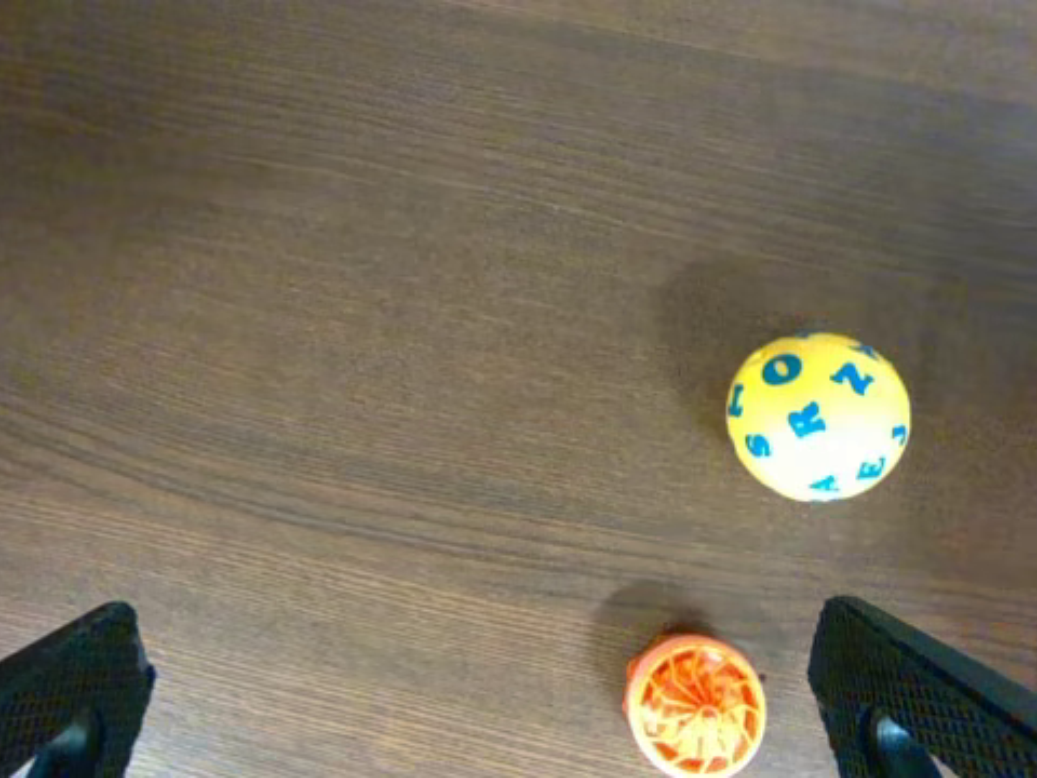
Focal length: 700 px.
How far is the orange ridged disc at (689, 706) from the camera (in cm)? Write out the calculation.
Real size ≈ 5.3 cm
Edge pixels: (625, 706), (765, 706)
Apparent size = 765 − 625 = 140 px
Distance = focal length × real size / apparent size = 700 × 5.3 / 140 = 26.5 cm
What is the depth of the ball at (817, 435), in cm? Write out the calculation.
Real size ≈ 6.2 cm
Edge pixels: (817, 333), (817, 500)
Apparent size = 500 − 333 = 167 px
Distance = focal length × real size / apparent size = 700 × 6.2 / 167 = 26.0 cm
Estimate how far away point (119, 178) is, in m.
0.343
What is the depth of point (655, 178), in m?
0.338
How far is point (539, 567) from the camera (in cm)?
30.2
